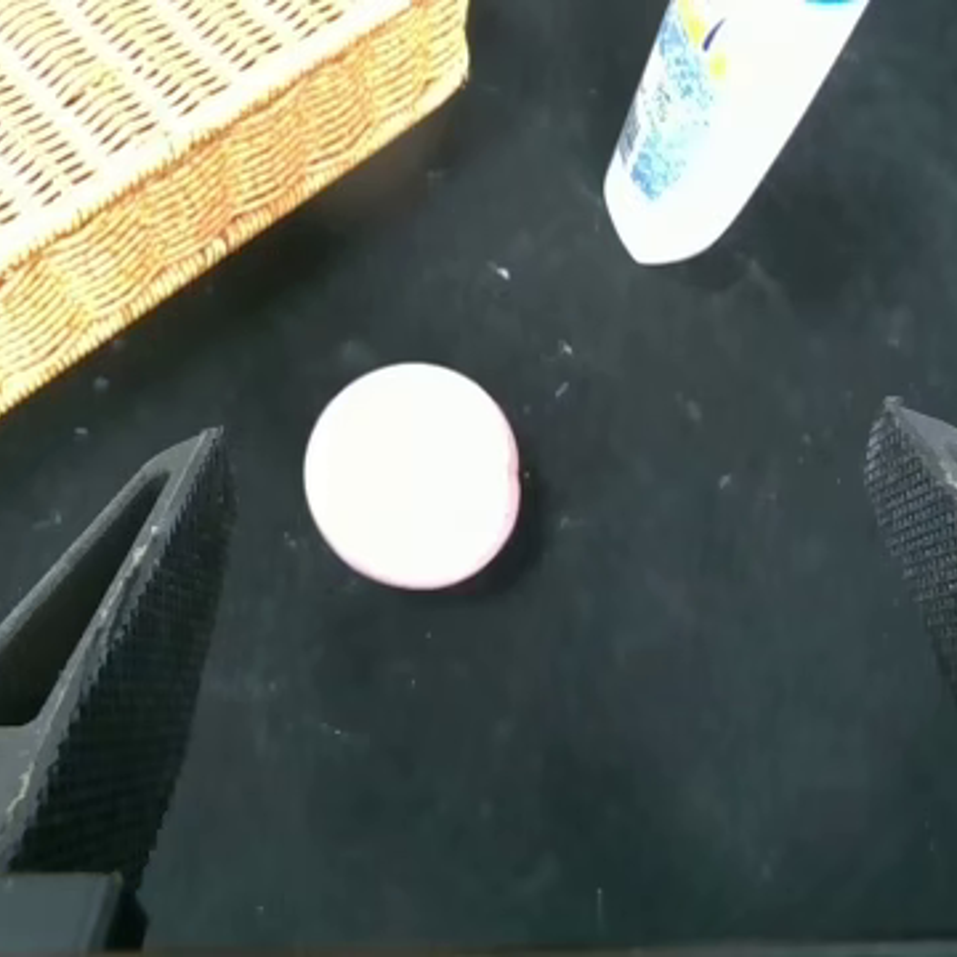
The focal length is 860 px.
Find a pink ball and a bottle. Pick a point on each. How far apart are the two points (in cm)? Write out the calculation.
Pink ball: pixel (410, 466), depth ≈ 25.4 cm
Bottle: pixel (748, 51), depth ≈ 22.3 cm
Offset across the image ≈ 14.1 cm
Depth offset = 25.4 − 22.3 = 3.1 cm
Distance = √(offset across the image² + depth offset²) = √(14.1² + 3.1²) = 14.4 cm
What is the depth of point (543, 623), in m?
0.279
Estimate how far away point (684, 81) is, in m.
0.251
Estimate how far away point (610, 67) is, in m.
0.350
